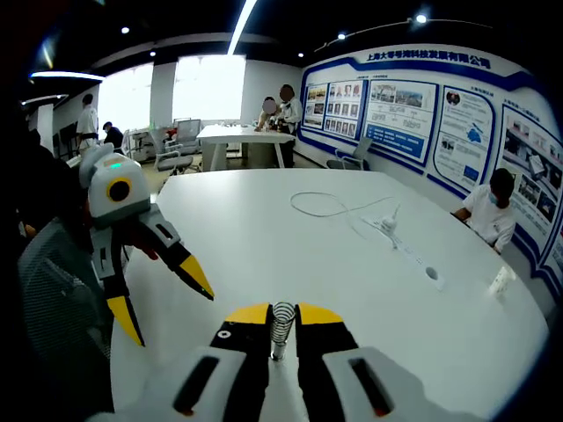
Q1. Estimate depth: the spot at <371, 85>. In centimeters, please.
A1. 208.3 centimeters

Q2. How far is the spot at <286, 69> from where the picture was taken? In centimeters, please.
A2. 368.2 centimeters

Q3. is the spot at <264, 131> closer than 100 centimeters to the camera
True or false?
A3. false

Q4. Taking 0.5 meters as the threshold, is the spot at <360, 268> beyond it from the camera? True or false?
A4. false

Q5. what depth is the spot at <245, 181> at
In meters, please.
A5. 0.632 meters

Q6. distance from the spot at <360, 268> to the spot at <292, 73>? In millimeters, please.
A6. 5209 millimeters

